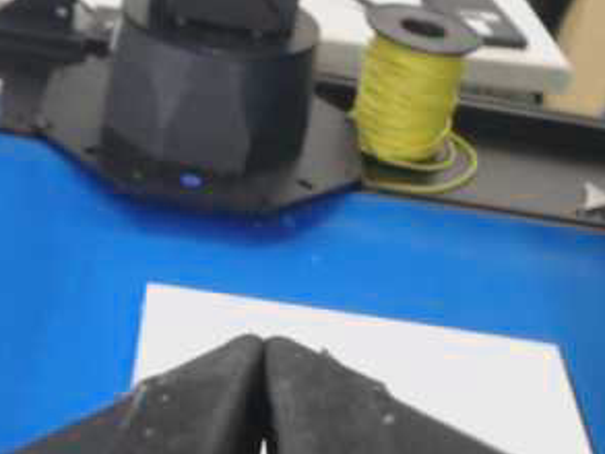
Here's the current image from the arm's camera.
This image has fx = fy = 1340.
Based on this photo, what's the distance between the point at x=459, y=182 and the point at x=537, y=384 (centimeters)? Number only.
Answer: 19.5
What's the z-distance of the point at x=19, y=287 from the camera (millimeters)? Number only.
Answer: 552
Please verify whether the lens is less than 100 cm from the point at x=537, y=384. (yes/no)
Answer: yes
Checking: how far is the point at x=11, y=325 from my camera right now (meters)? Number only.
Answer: 0.527
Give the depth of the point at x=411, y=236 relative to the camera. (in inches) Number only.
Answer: 25.8
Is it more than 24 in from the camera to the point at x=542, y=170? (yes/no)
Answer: yes
